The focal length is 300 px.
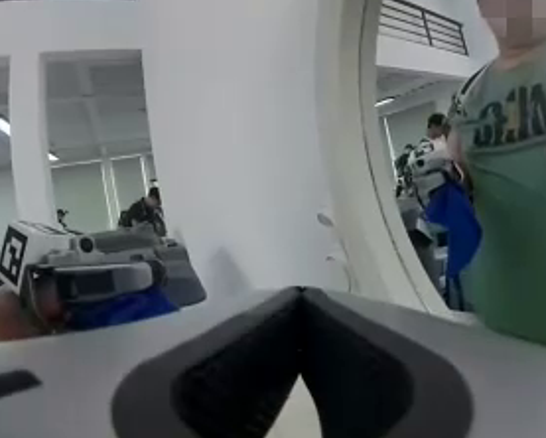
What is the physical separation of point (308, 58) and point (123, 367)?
38.4 cm

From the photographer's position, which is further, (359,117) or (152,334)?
(359,117)

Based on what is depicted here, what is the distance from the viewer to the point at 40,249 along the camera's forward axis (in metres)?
0.27

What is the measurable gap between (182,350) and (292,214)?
41.9 centimetres

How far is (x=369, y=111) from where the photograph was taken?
1.057 ft

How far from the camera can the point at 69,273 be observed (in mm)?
249

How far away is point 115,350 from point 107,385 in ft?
0.05

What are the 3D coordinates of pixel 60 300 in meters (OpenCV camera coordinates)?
(-0.190, 0.081, 0.247)

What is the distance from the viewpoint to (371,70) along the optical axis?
0.999ft

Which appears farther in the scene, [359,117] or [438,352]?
[359,117]

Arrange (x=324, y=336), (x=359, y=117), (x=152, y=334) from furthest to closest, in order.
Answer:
(x=359, y=117) → (x=324, y=336) → (x=152, y=334)

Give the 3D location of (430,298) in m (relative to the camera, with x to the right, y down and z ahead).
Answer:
(0.177, 0.099, 0.323)

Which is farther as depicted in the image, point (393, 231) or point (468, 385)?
point (393, 231)

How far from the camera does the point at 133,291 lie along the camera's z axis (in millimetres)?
255

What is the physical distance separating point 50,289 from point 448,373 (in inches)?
12.02

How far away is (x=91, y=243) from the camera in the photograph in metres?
0.33

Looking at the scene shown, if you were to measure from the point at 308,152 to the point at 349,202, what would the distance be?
0.10m

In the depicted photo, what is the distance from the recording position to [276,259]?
589 millimetres

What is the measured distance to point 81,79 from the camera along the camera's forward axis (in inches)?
94.42

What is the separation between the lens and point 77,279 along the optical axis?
0.25 m

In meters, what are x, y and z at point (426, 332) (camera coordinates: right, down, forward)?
(0.042, 0.033, 0.078)

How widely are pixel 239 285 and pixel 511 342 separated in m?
0.83

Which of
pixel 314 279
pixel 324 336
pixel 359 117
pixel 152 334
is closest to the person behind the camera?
pixel 152 334
